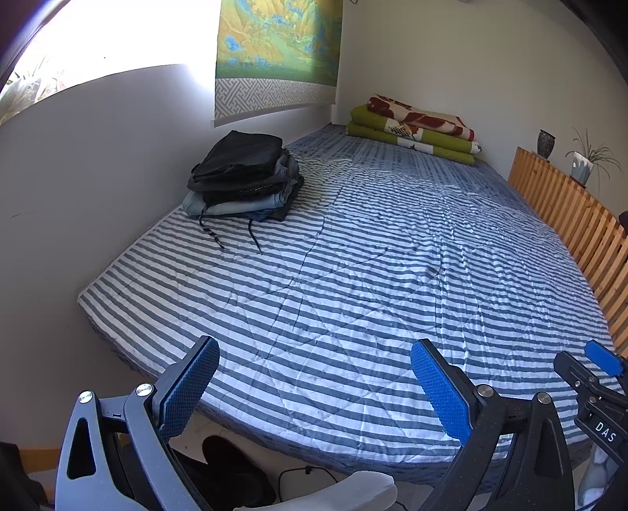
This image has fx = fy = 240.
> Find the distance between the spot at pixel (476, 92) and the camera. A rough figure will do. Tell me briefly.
The spot at pixel (476, 92) sits 1207 millimetres from the camera.
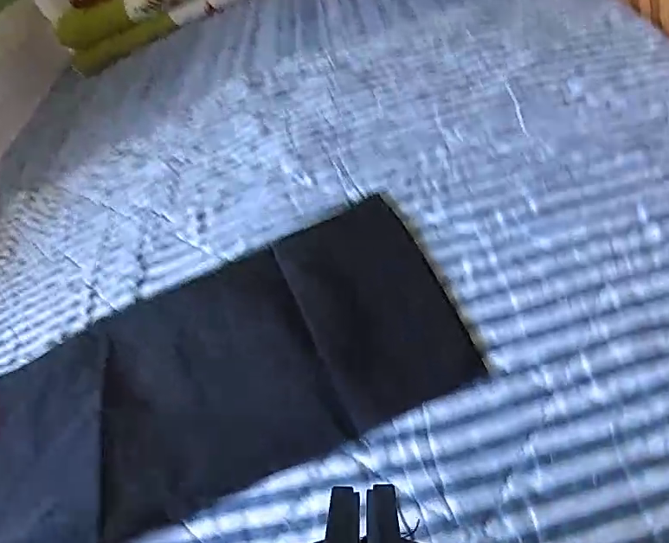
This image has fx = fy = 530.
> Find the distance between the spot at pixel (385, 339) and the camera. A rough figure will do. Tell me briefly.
The spot at pixel (385, 339) sits 366 millimetres from the camera.
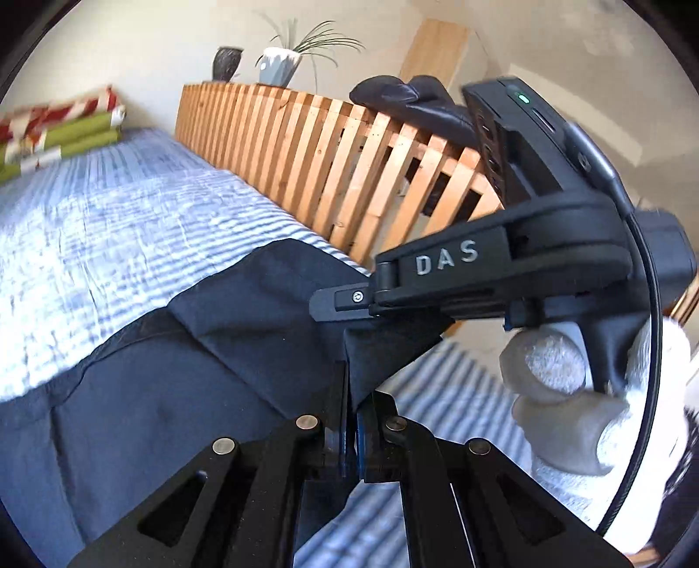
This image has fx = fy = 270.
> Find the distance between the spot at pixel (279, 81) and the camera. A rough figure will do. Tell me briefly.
The spot at pixel (279, 81) sits 682 millimetres from the camera.
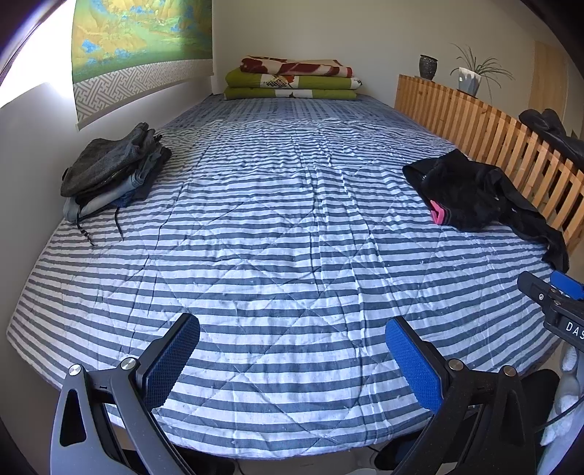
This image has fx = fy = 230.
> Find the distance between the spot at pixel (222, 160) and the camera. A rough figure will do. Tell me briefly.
The spot at pixel (222, 160) sits 567 millimetres from the camera.
